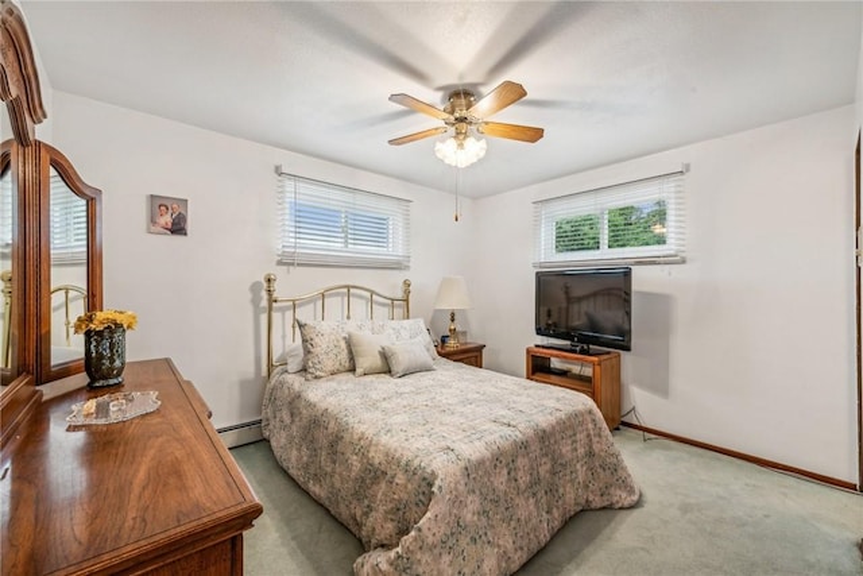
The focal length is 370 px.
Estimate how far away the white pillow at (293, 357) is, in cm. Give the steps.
Edges: (294, 342), (295, 373)
Actual size ≈ 23.1 cm
Apparent size = sqrt((295 - 294)^2 + (373 - 342)^2) = 31 px
Depth = focal length * actual size / apparent size = 370 * 23.1 / 31 = 275.7 cm
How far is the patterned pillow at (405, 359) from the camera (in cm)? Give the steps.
Edges: (386, 362), (429, 353)
Actual size ≈ 32.6 cm
Apparent size = sqrt((429 - 386)^2 + (362 - 353)^2) = 44 px
Depth = focal length * actual size / apparent size = 370 * 32.6 / 44 = 274.1 cm
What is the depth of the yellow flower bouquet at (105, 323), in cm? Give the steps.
Edges: (73, 324), (137, 319)
Actual size ≈ 28.1 cm
Apparent size = sqrt((137 - 73)^2 + (324 - 319)^2) = 64 px
Depth = focal length * actual size / apparent size = 370 * 28.1 / 64 = 162.5 cm
